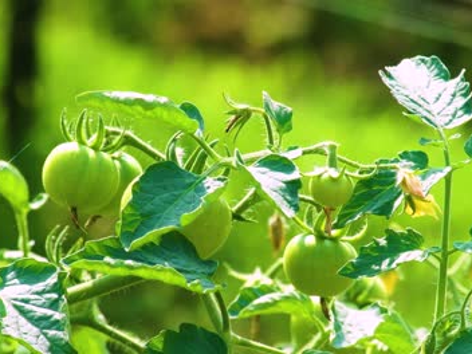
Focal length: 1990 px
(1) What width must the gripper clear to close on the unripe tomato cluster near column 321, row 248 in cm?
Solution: roughly 3.7 cm
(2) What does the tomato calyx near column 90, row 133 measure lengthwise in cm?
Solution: I make the tomato calyx near column 90, row 133 about 3.7 cm.
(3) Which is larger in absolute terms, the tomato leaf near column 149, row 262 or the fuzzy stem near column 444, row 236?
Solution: Larger one: the fuzzy stem.
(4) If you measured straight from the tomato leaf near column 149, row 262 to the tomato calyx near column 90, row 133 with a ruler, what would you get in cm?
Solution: Roughly 14.4 cm in a straight line.
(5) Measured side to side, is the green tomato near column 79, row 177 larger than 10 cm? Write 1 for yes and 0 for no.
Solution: 0
